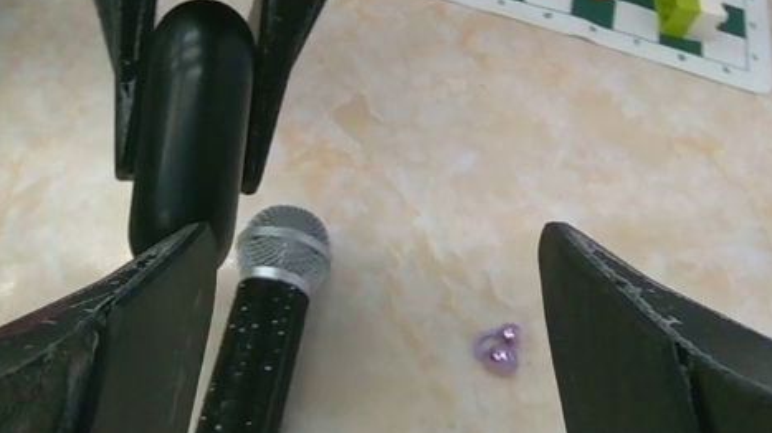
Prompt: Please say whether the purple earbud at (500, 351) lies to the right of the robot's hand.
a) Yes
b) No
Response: a

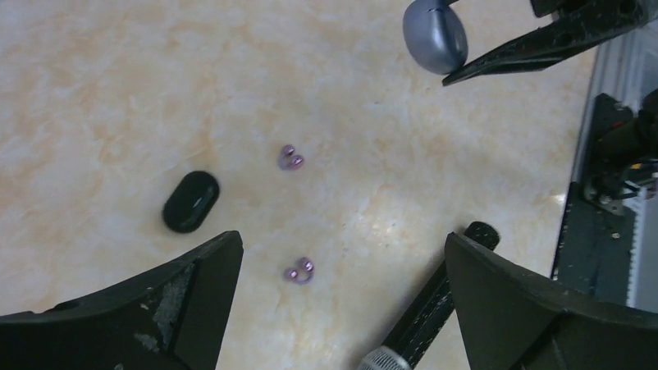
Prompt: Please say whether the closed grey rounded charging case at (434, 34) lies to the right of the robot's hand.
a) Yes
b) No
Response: a

